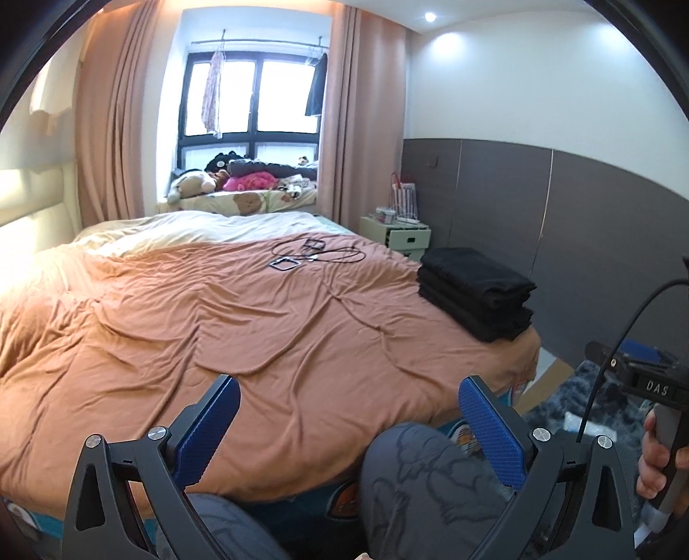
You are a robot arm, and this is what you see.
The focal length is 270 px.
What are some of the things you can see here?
I can see a bed, a stack of folded dark cloth, a small nightstand, curtains, a window and a gripper with blue pads.
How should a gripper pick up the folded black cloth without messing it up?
Slide one jaw under the stack and close gently from above, keeping it level so the folds stay in place.
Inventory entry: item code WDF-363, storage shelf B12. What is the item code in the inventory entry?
The item code is WDF-363.
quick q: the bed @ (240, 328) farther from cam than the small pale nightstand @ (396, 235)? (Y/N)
N
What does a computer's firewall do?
It filters network traffic.
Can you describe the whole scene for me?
This is a bedroom with a large bed under an orange cover, and a stack of folded black cloth sits near its edge. Behind it, a window framed by pinkish curtains has a ledge with plush toys and fabric on it. A gripper with blue pads is in the foreground, and a hand holds another device at the right.
